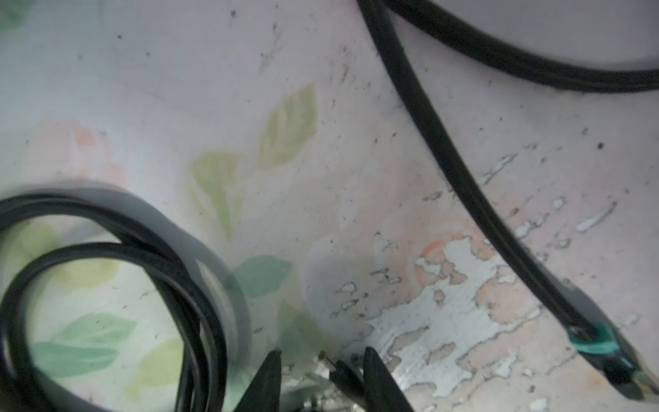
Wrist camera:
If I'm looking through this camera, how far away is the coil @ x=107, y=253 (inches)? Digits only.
3.2
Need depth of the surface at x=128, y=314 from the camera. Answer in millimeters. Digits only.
90
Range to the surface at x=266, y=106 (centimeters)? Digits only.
7.9
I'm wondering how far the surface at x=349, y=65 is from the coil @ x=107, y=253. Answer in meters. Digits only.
0.103
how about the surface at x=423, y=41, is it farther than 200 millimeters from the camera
no
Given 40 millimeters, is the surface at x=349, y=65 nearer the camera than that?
no
